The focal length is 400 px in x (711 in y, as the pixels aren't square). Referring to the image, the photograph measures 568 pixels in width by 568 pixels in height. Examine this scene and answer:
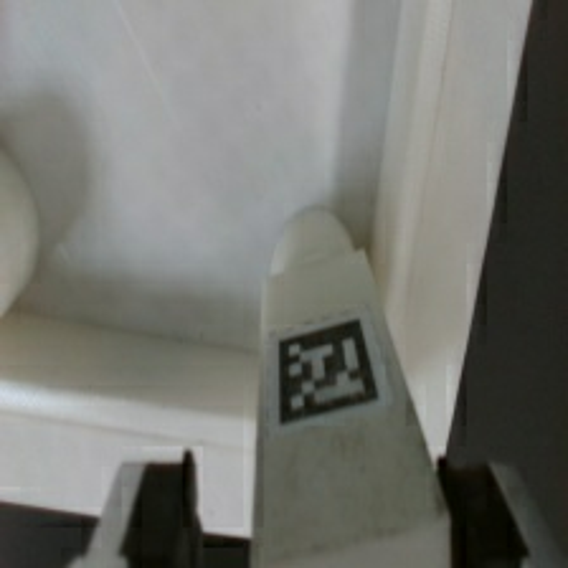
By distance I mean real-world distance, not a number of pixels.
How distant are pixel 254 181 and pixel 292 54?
27 millimetres

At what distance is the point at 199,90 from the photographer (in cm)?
13.4

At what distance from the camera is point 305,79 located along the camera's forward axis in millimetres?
134

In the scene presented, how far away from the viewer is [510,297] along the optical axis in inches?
6.07

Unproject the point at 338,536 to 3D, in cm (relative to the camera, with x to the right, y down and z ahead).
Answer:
(0.8, 2.2, 6.0)

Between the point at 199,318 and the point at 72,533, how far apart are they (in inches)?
3.25

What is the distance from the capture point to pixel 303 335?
94mm

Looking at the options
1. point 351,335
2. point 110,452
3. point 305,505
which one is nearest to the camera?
point 305,505

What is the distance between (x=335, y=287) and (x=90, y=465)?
0.290ft

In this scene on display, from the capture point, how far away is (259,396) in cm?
8.4

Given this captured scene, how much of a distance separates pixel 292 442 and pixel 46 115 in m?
0.113

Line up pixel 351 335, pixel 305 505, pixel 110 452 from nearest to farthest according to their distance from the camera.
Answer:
pixel 305 505, pixel 351 335, pixel 110 452

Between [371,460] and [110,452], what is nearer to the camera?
[371,460]

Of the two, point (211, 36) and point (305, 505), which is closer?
point (305, 505)

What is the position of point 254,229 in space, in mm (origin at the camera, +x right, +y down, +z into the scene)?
(-12, -10, 145)

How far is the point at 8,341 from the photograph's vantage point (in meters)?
0.138

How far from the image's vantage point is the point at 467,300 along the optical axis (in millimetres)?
122

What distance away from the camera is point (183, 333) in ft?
0.500

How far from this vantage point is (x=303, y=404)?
80 mm

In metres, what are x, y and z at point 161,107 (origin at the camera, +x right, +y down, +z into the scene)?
(-0.043, -0.033, 0.135)

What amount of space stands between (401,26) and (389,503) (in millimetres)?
93
